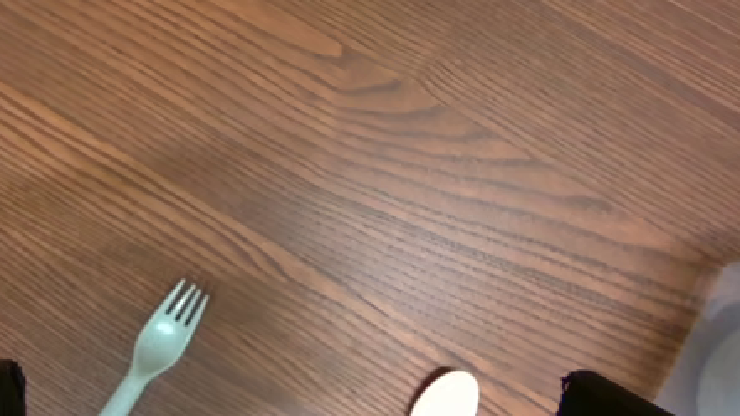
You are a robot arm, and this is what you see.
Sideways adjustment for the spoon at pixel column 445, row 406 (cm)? 8.4 centimeters to the right
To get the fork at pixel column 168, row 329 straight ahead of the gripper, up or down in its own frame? down
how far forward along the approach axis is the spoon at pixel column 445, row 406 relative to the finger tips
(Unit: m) 0.149 meters
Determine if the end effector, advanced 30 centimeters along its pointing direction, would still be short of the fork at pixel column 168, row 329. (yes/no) no
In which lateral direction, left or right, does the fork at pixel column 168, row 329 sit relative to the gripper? left
